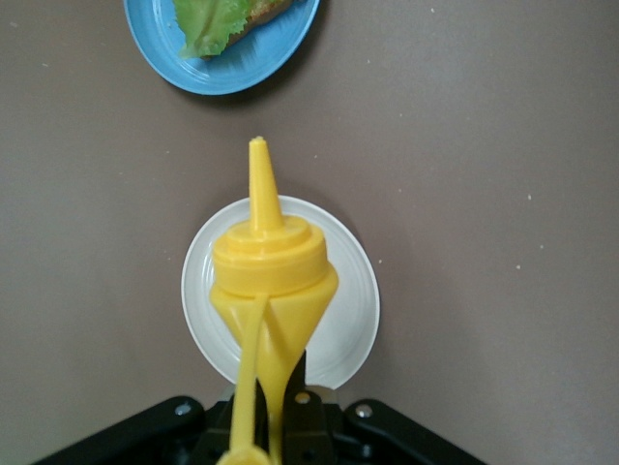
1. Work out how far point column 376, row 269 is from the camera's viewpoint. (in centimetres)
About 34.8 centimetres
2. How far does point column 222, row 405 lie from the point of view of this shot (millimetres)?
About 120 millimetres
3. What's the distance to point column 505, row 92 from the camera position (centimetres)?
About 30.4 centimetres
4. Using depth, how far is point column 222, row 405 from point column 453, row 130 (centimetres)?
About 28.6 centimetres
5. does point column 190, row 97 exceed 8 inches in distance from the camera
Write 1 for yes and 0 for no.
1
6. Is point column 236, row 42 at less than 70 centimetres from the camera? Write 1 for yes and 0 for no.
1
